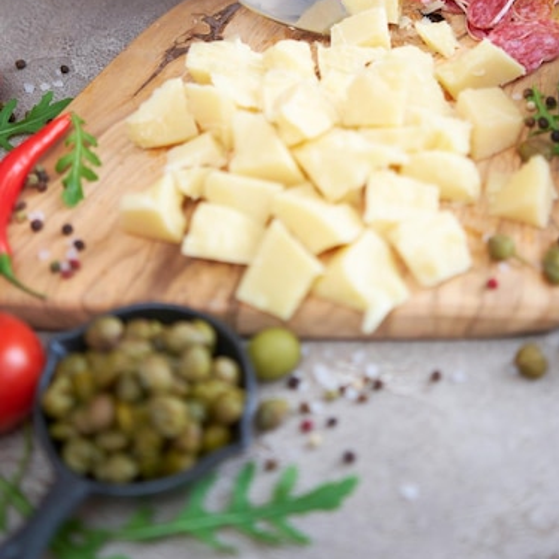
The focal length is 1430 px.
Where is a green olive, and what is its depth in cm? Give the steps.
Pixel: (275, 352)
Edges: (258, 377), (289, 331)
Size in pixels = √((289 - 258)² + (377 - 331)²) = 55 px
Physical size ≈ 2.5 cm
Distance from the camera = focal length × physical size / size in pixels = 1430 × 2.5 / 55 = 65.0 cm
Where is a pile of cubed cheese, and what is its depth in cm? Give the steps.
Pixel: (336, 157)
Edges: (124, 196), (520, 130)
Size in pixels = √((520 - 124)² + (196 - 130)²) = 401 px
Physical size ≈ 19.3 cm
Distance from the camera = focal length × physical size / size in pixels = 1430 × 19.3 / 401 = 68.8 cm
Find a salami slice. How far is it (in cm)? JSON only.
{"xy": [529, 40], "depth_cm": 76.9}
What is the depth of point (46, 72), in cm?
80.7
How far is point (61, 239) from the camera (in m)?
0.686
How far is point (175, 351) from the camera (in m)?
0.606
